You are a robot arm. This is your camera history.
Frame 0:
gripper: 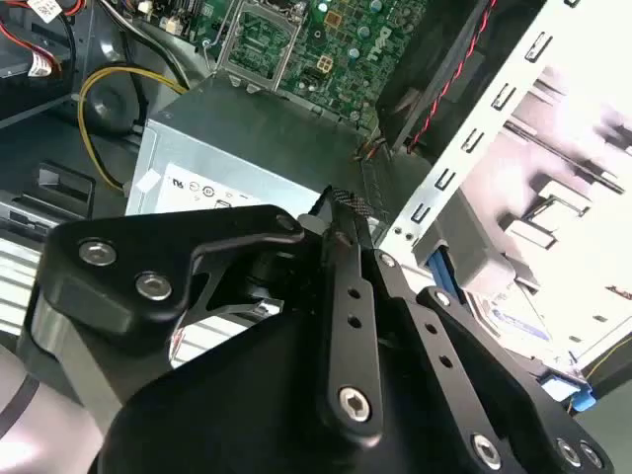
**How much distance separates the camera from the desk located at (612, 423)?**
170.2 cm

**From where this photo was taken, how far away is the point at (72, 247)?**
7.2 cm

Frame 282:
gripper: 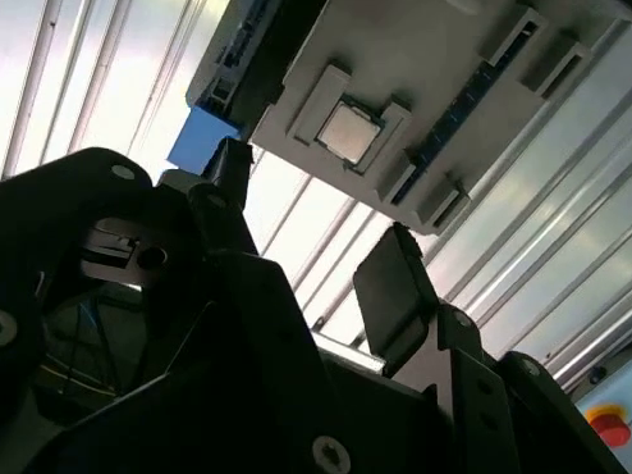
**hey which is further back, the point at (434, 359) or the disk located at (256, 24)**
the disk located at (256, 24)

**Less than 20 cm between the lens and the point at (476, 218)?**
no

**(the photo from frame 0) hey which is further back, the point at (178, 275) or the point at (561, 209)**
the point at (561, 209)

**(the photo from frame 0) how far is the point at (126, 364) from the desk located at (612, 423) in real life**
226.4 cm

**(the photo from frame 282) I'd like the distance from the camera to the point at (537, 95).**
34.1 cm

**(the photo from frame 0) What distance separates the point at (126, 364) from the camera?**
6.7 cm

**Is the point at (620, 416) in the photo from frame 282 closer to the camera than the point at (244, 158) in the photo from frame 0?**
no

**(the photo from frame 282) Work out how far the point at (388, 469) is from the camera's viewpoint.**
7.6 cm

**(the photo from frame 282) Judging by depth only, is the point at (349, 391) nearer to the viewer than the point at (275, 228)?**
yes

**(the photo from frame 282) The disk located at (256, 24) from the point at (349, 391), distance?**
13.7 cm

